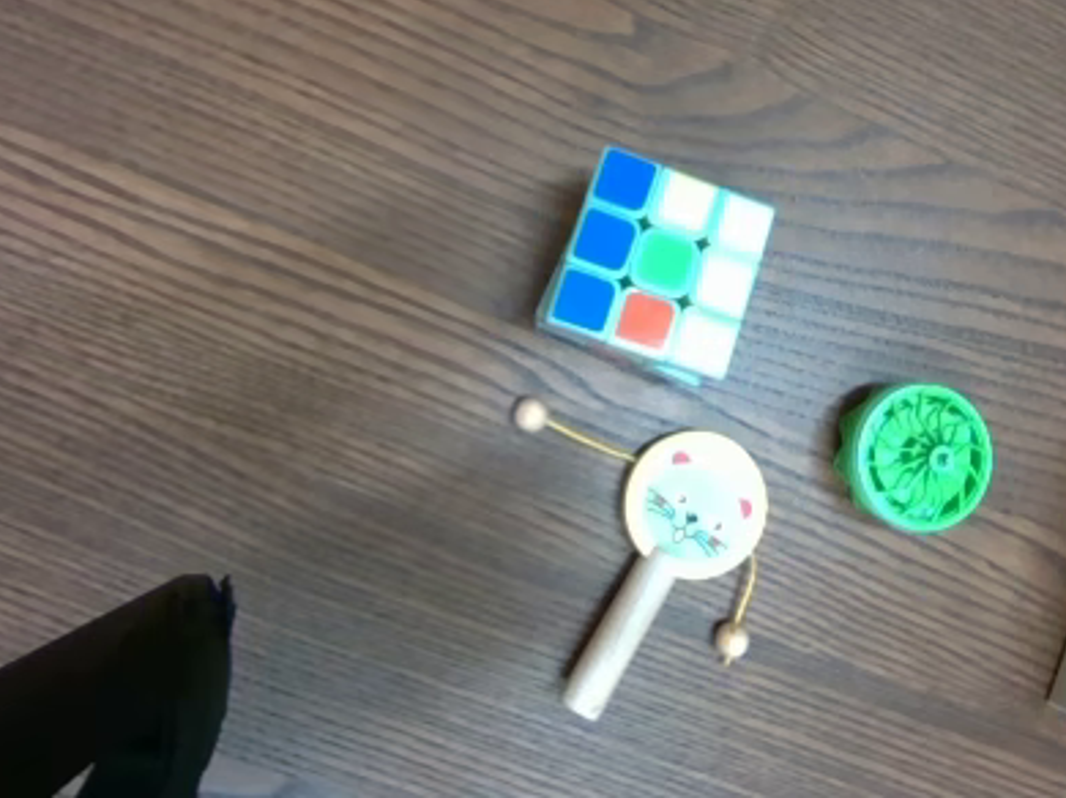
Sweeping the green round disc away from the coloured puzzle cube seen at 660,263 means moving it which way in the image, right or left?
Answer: right
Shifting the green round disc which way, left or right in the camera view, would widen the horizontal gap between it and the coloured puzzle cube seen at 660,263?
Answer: right
